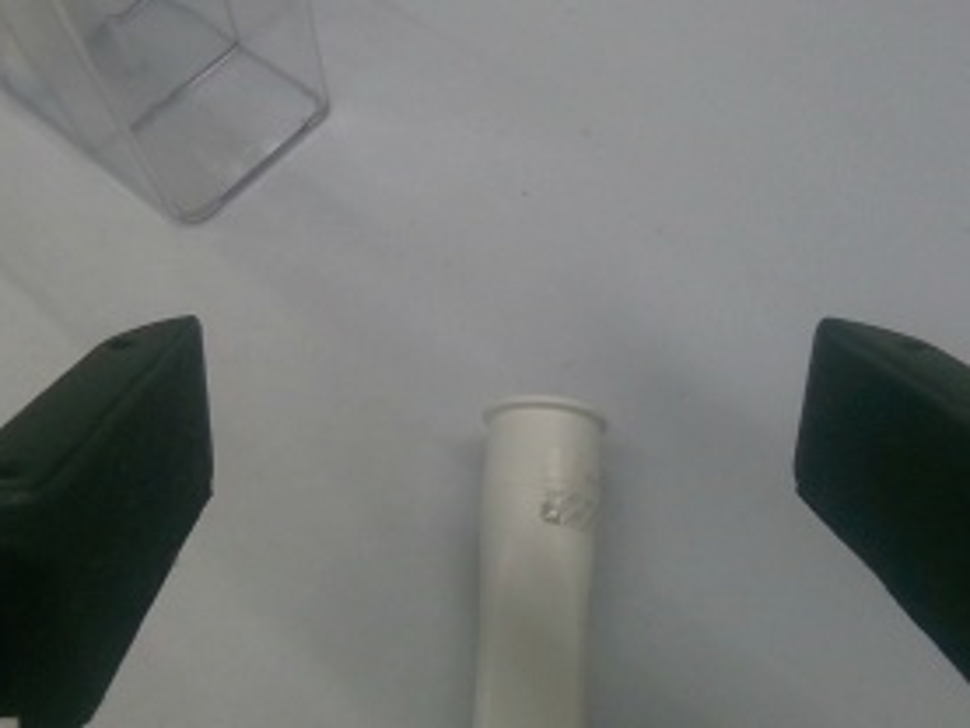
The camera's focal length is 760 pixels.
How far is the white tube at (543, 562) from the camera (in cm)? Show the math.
Physical size: about 2.1 cm
Opposite edges: (482, 560), (594, 564)
Size in the image = sqrt((594 - 482)^2 + (564 - 560)^2) = 112 px
Distance = focal length * physical size / size in the image = 760 * 2.1 / 112 = 14.2 cm
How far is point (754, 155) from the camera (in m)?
0.216
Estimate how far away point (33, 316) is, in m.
0.197
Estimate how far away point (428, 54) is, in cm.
23.9
